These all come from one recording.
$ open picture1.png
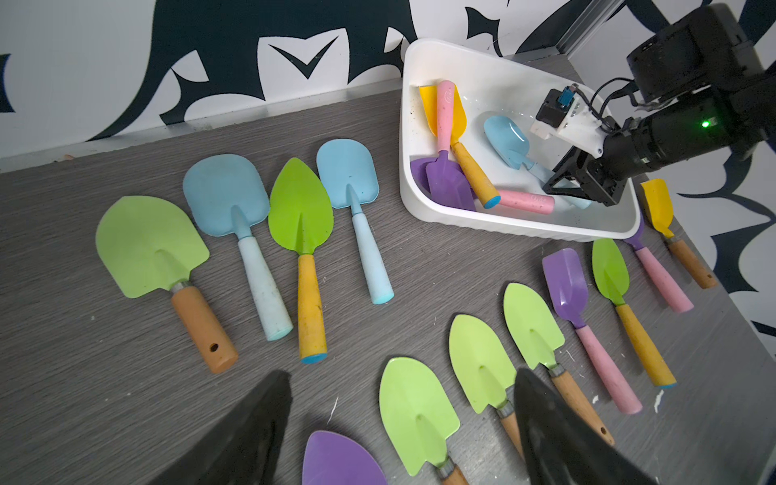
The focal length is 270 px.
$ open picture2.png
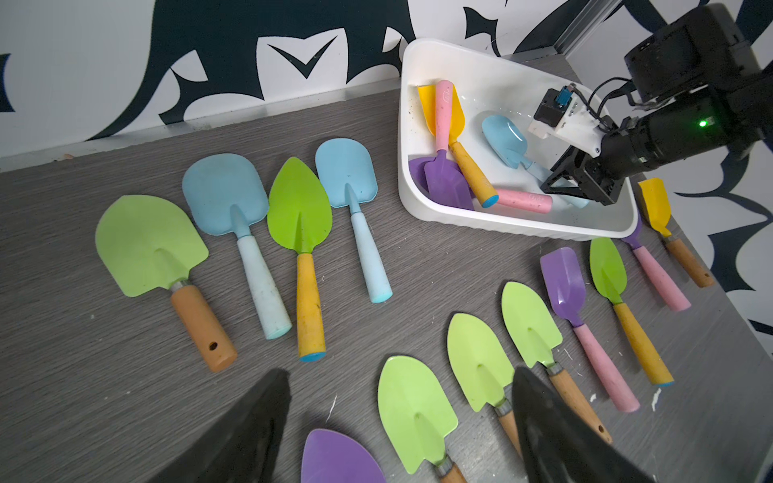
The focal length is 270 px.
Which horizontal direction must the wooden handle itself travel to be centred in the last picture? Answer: Right.
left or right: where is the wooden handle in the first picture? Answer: Left.
